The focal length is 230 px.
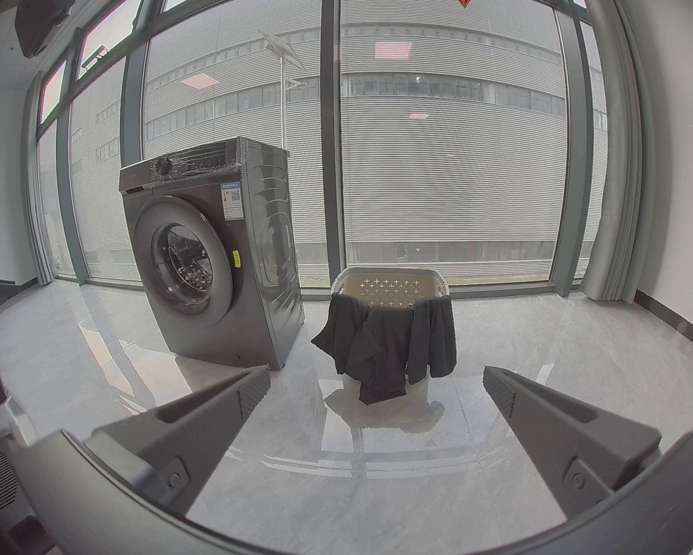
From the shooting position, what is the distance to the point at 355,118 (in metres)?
1.002

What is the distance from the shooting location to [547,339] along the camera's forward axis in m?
0.827

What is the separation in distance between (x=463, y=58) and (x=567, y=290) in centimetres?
154.6

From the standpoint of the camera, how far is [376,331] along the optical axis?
67.2 centimetres

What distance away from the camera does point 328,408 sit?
27.89 inches

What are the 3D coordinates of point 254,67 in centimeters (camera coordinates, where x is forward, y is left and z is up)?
(92.4, 55.2, 114.4)

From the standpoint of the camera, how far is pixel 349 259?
1332 mm

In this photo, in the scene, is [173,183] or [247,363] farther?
[247,363]

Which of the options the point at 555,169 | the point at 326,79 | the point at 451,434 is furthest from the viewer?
the point at 555,169

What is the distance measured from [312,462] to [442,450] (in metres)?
0.357

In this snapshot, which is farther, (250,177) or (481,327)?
(481,327)

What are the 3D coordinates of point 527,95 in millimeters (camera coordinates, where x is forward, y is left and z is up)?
(792, -1000, 1010)

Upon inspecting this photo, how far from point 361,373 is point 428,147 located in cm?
109.7

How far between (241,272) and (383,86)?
1.099 meters

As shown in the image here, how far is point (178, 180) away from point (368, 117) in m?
0.916

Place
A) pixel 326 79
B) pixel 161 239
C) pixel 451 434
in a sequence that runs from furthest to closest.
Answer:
pixel 326 79
pixel 161 239
pixel 451 434

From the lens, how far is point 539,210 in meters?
1.066

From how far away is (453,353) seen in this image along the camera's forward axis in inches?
25.07

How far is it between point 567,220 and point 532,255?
327mm

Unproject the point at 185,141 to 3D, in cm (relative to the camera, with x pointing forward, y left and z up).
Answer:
(113.3, 103.9, 82.2)

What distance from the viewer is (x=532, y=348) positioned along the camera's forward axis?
80.7cm

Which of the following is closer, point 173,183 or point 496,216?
point 173,183

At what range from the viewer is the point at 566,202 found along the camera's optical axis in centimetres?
99.2
